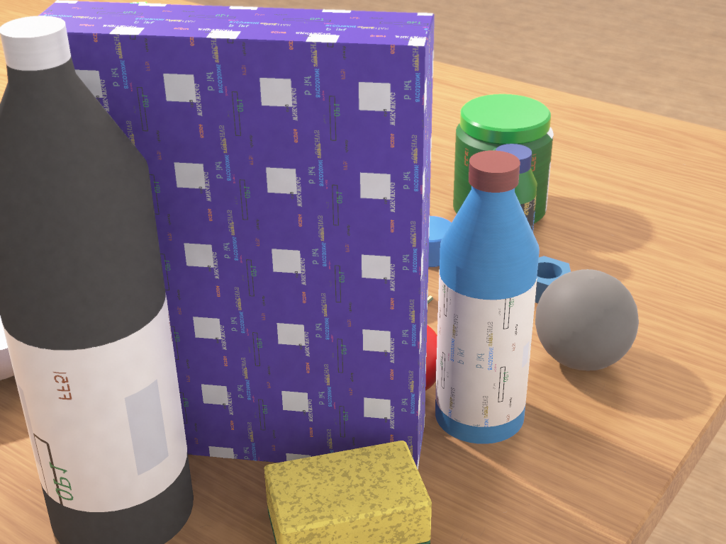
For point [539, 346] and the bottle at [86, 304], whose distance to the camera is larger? point [539, 346]
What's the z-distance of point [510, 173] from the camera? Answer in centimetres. 61.5 cm
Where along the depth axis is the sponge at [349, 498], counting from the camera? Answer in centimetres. 60.7 cm
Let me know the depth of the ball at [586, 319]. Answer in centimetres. 72.3 cm
